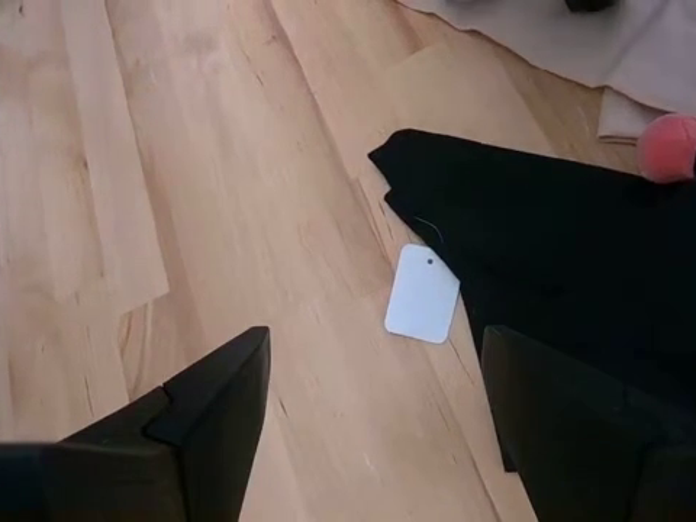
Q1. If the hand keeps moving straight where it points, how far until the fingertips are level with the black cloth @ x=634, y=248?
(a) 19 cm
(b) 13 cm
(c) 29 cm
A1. b

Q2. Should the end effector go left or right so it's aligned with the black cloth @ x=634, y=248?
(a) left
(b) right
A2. b

